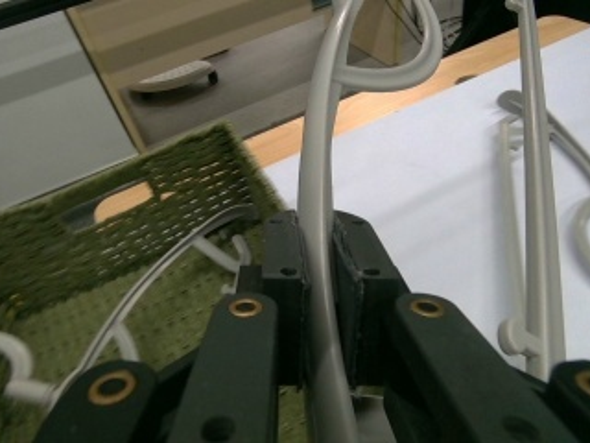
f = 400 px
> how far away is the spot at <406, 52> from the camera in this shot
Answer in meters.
1.843 meters
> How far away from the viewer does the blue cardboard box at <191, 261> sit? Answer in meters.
No blue cardboard box in view, so I can't say.
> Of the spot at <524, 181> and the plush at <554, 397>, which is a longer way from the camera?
I can't find the plush in this picture.
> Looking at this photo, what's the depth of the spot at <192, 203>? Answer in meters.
0.377 meters
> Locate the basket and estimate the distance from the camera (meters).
<65, 250>, 0.344 meters
